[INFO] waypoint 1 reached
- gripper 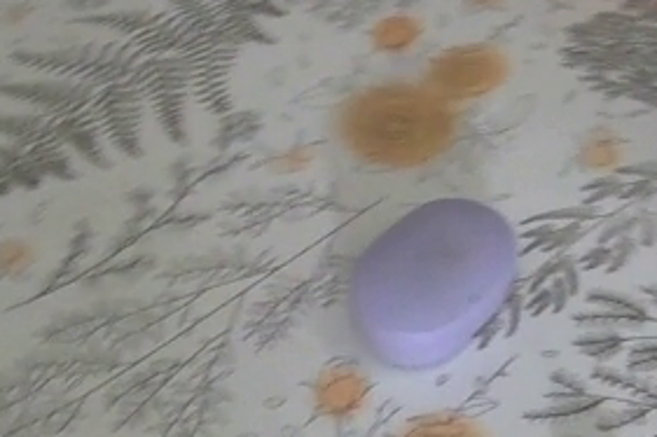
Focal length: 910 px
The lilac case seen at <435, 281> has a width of 61 millimeters.
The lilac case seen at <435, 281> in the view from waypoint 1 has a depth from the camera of 279 millimeters.
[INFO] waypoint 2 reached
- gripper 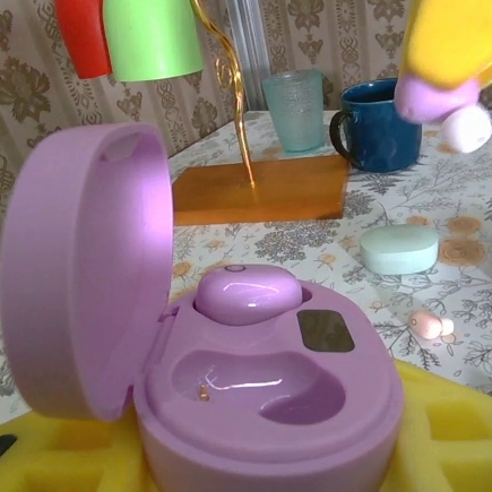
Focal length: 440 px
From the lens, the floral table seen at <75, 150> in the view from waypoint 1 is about 359 millimeters away.
